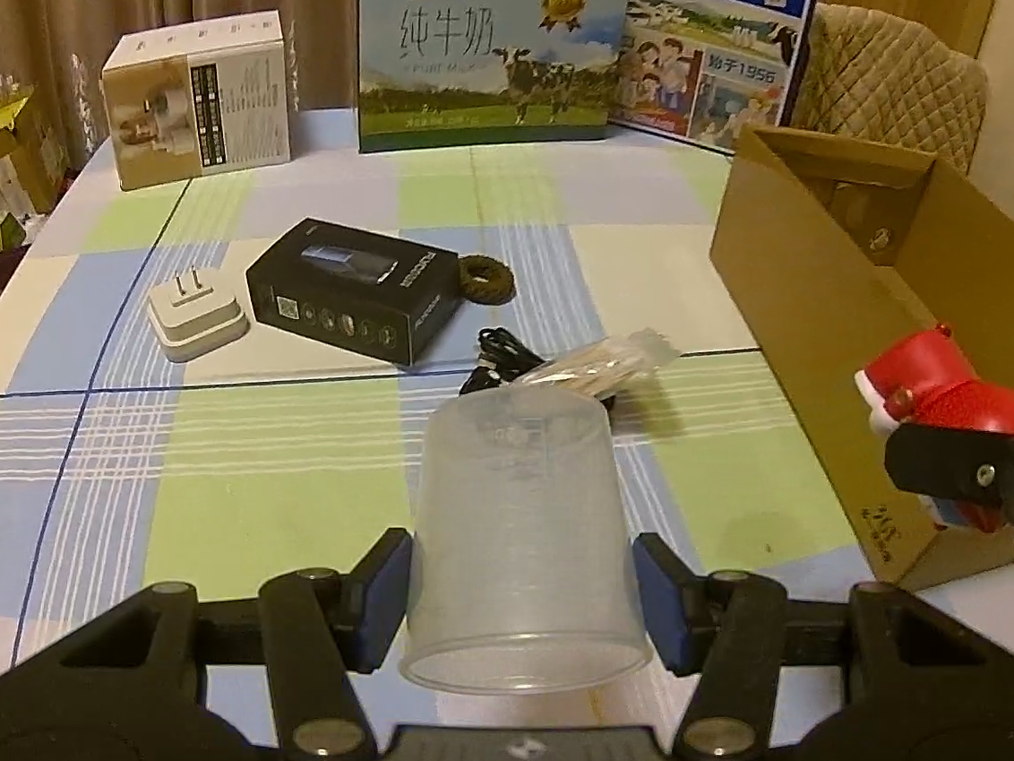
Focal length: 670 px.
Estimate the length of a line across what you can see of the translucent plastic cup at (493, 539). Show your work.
Real size ≈ 4.6 cm
Endpoints: (416, 539), (627, 539)
Size in pixels = 627 - 416 = 211 px
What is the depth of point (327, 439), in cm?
38.0
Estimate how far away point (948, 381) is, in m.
0.169
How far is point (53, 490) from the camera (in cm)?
32.4
